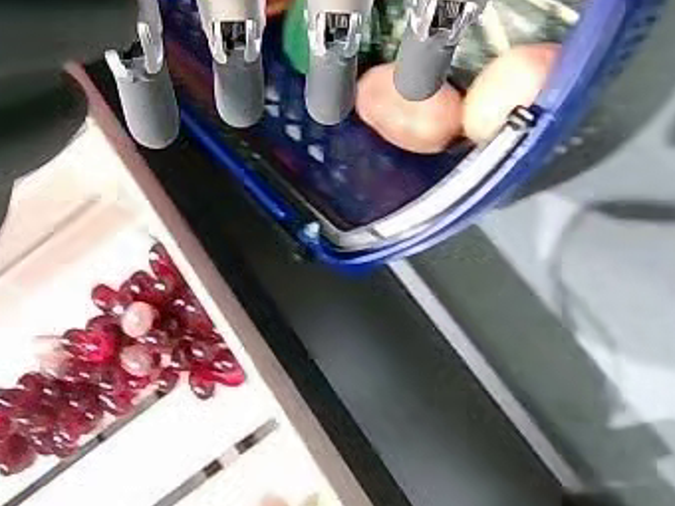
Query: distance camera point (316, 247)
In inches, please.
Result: 17.2 in
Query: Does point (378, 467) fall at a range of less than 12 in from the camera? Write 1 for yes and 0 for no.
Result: 0
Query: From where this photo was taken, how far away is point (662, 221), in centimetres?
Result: 65.8 cm
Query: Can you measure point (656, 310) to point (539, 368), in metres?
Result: 0.140 m
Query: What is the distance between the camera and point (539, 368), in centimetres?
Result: 75.6 cm
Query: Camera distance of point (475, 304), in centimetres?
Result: 77.5 cm
